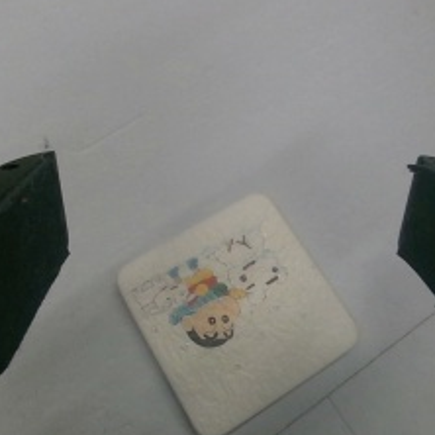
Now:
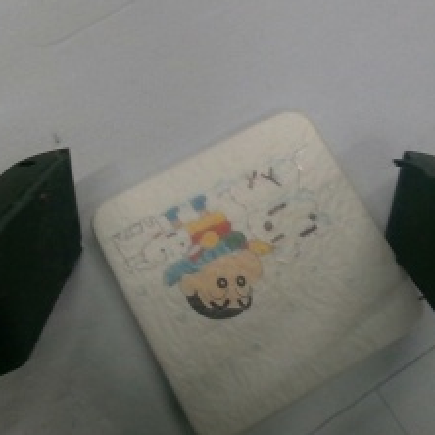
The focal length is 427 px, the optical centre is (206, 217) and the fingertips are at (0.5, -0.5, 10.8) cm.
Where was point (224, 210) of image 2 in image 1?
[211, 267]
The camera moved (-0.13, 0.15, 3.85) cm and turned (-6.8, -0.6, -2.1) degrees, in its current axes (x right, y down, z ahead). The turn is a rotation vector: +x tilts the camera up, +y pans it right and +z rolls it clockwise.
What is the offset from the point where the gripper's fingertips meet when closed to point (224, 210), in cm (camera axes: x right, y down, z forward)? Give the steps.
Match in image 1: (211, 267)
Lens distortion: small
With the camera's turn undone = (211, 267) rotated by (6.8, 0.6, 2.1) degrees = (215, 216)
Shift in x = 215 − 224 = -9 px, too small to triangulate
Estimated depth ≈ 9.5 cm
Right of the camera = (x − centre x) × depth / focal length = (224 − 206) × 9.5 / 427 = 0.4 cm
Down from the camera = (y − centre y) × depth / focal length = (210 − 217) × 9.5 / 427 = -0.2 cm
From the fingertips = (right, down, depth) − fingertips = (0.4, -0.2, 9.5) − (0.5, -0.5, 10.8) = (-0.1, 0.3, -1.3) cm
Between the fingers? yes
